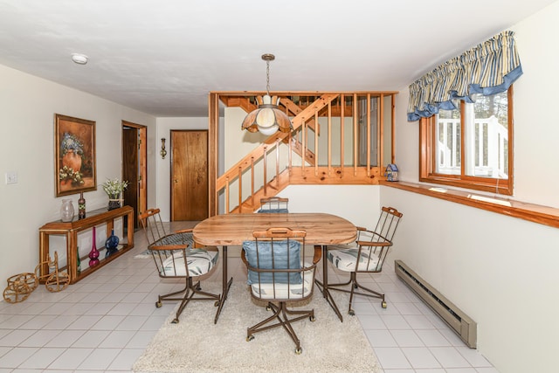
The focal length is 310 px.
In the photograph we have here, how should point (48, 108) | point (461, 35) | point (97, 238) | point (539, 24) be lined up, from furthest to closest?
point (97, 238), point (48, 108), point (461, 35), point (539, 24)

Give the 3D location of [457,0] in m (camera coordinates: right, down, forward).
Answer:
(1.10, -1.15, 1.93)

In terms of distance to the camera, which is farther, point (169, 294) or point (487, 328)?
point (169, 294)

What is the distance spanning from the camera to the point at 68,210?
362 centimetres

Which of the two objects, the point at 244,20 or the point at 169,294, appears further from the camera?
the point at 169,294

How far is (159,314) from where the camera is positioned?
2.82 meters

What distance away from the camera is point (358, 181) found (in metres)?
4.54

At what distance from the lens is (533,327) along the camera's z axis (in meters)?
1.80

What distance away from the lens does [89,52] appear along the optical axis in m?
2.78

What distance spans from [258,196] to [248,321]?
6.91 feet

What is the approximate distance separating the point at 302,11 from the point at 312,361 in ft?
7.71

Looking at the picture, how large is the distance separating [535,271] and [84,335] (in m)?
3.16

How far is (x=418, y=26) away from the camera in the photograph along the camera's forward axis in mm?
2293

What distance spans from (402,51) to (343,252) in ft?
6.35

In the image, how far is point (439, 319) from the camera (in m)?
2.71

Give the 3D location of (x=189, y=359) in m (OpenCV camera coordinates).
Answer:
(-0.63, 1.20, 2.17)

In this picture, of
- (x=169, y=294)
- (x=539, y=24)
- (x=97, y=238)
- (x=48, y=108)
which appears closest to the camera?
(x=539, y=24)

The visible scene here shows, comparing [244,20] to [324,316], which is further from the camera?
[324,316]

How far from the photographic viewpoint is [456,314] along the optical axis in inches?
97.7

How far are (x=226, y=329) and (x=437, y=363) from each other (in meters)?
1.56

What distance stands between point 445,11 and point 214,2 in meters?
1.51

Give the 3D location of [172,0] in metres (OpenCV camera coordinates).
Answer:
(-0.65, -1.14, 1.91)

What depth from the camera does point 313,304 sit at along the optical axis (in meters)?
2.97
